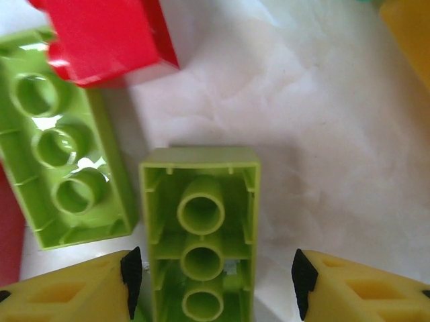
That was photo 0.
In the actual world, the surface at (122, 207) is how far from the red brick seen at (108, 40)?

about 5.2 cm

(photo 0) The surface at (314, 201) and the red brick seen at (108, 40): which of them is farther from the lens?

the surface at (314, 201)

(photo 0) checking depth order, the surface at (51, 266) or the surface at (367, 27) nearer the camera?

the surface at (367, 27)

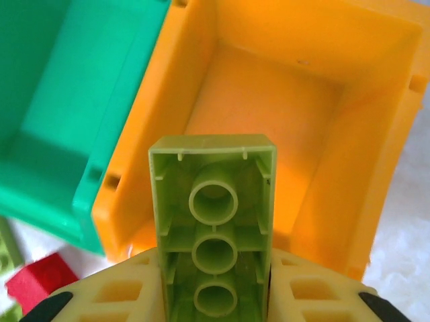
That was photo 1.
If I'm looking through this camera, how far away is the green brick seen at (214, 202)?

about 8.1 cm

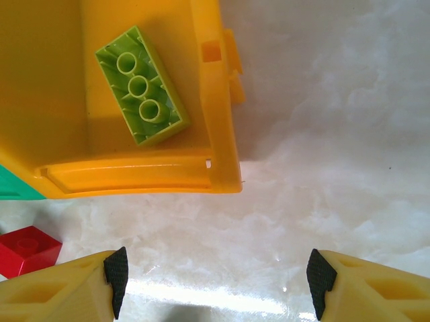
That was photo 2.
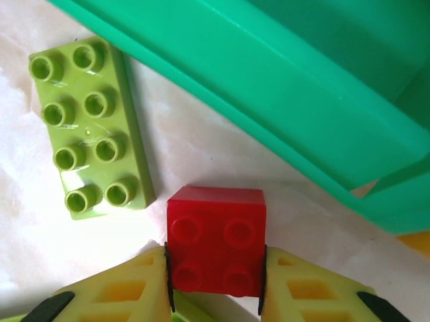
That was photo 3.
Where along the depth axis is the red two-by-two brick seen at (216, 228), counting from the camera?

about 8.0 cm

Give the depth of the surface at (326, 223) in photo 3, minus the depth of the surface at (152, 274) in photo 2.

-8.5 cm

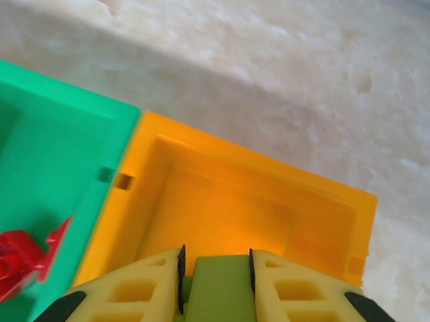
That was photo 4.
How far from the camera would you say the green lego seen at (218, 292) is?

about 7.8 cm

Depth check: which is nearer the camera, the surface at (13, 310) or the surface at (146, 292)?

the surface at (146, 292)

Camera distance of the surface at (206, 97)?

about 21.0 cm

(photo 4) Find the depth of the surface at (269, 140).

about 20.8 cm

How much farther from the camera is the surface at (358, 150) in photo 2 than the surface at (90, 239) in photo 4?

3.7 cm

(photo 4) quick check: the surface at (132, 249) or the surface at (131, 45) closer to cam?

the surface at (132, 249)

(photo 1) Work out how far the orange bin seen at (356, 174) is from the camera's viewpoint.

about 13.0 cm

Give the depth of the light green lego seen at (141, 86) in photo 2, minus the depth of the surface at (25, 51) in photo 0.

8.3 cm

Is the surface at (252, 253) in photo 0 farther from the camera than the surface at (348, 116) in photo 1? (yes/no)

no

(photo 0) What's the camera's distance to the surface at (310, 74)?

about 8.5 cm

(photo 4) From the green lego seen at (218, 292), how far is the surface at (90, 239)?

about 6.7 cm

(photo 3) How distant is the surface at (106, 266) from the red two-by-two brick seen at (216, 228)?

about 6.2 cm

